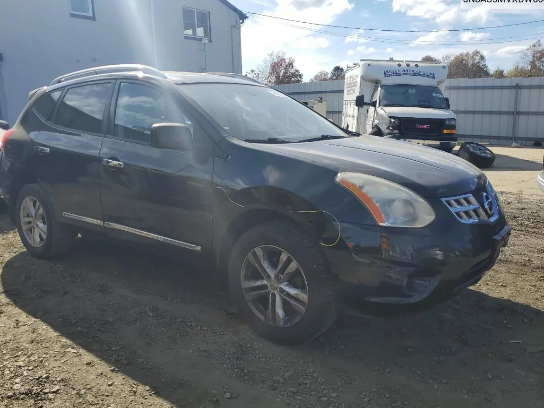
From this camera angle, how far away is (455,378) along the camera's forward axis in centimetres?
287

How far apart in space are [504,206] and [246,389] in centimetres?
574

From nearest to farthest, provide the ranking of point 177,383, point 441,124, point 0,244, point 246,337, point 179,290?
point 177,383, point 246,337, point 179,290, point 0,244, point 441,124

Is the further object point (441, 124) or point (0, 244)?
point (441, 124)

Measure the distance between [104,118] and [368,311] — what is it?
9.03 feet

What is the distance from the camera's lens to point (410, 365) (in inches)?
118

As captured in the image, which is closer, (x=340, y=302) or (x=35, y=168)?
(x=340, y=302)

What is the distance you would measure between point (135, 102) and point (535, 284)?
3.71m

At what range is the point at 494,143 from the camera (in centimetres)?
2046

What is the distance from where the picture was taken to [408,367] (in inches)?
118

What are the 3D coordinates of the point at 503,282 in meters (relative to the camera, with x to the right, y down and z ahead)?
(2.01, 0.68, 4.25)

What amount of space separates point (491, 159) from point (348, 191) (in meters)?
10.7

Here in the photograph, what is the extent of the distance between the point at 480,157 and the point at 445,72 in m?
3.17

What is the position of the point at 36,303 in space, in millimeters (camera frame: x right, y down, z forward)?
(-1920, 810, 3964)

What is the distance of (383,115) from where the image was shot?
41.2 feet

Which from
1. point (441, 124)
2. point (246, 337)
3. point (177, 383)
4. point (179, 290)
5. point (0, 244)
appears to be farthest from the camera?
point (441, 124)

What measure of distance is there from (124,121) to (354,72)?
12.5 meters

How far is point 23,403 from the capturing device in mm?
2635

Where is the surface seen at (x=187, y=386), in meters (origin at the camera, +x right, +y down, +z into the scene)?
(-0.49, 1.06, 2.81)

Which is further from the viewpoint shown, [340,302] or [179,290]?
[179,290]

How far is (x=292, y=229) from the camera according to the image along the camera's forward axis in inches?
120

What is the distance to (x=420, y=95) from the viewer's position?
13.4m

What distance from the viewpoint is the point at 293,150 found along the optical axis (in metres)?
3.31
